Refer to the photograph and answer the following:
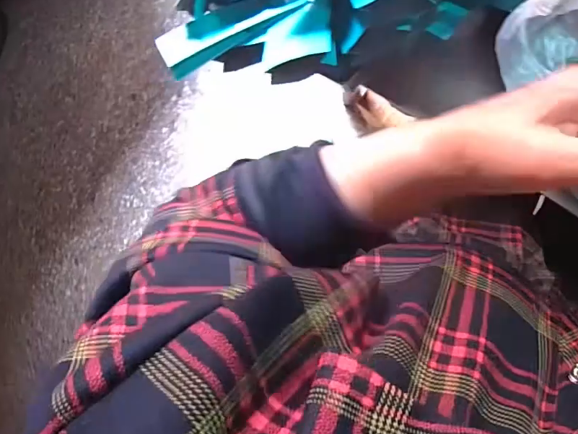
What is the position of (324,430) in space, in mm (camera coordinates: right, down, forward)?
(7, 64, 122)

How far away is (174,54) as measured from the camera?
35.4cm

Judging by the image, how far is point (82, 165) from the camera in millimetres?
1283

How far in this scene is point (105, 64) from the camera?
122.8 cm

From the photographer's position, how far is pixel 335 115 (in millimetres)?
981

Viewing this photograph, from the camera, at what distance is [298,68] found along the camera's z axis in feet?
1.060

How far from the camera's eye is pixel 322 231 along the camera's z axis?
270 millimetres

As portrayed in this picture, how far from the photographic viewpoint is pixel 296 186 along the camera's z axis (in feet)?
0.870

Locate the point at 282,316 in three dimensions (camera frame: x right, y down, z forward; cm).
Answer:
(-0.4, 3.8, 16.9)

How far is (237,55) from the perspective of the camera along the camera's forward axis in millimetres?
365

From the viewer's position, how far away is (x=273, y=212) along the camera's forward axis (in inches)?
10.53
